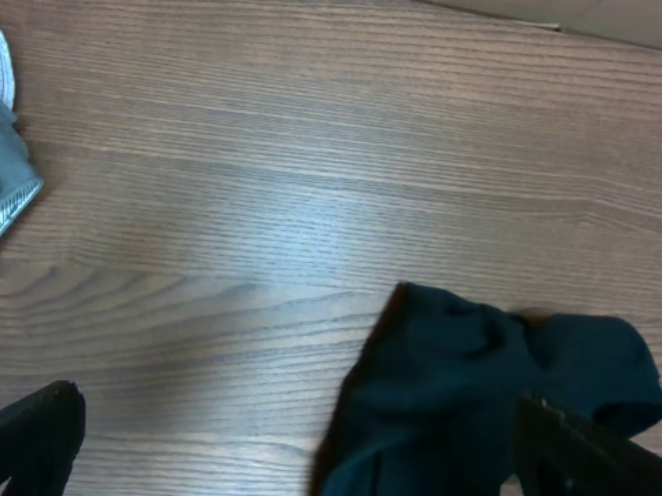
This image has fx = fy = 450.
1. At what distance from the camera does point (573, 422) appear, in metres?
0.079 metres
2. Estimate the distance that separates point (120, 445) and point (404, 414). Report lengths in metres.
0.219 metres
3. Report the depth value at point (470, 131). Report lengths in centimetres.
40.4 centimetres
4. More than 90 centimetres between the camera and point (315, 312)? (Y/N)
N
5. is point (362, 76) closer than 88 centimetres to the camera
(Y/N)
Y
